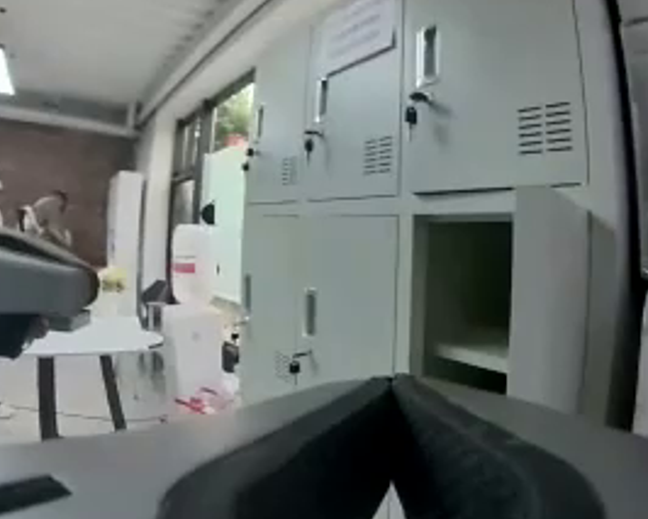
The depth at the spot at pixel 583,376 is 35 cm.
The camera's distance to the spot at pixel 610,257 comes out to 32 cm.
The spot at pixel 132,76 lies at roughly 378 cm from the camera.
